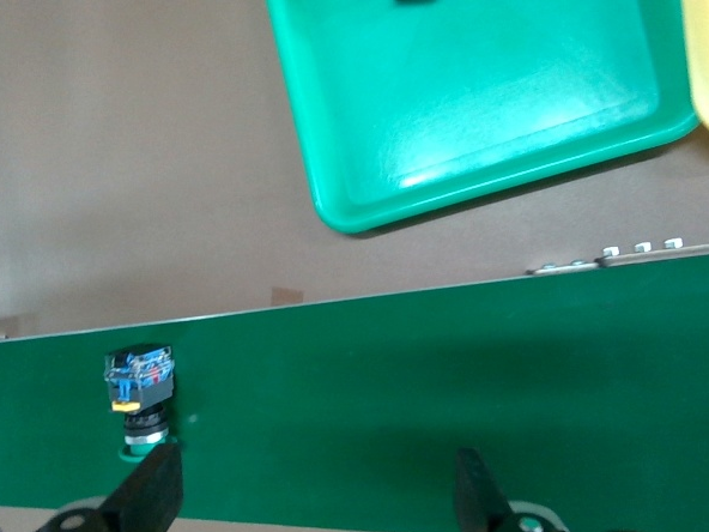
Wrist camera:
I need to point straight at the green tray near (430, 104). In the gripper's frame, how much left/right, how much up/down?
To center the green tray near (430, 104) on the tool axis, the gripper moves 6.8 cm to the right and 17.2 cm up.
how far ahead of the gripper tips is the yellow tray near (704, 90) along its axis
Roughly 10.5 cm.
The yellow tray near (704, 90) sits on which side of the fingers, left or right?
That's right.
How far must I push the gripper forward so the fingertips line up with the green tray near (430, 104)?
Close to 18.8 cm.
